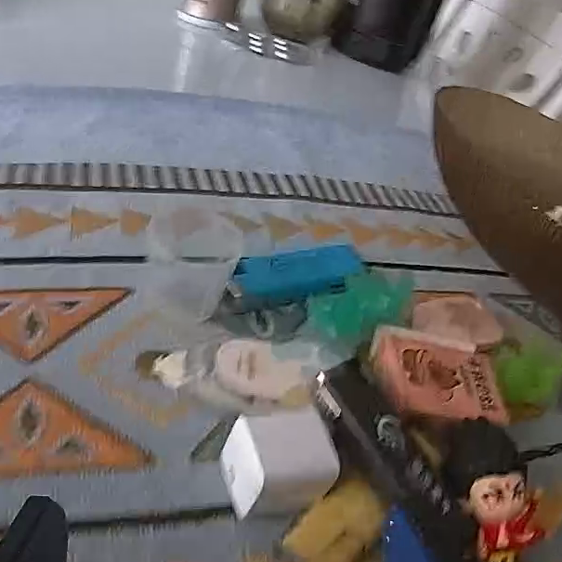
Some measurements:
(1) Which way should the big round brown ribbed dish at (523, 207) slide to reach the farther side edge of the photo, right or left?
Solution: Left
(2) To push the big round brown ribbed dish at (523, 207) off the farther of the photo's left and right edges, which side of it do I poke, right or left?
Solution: Right
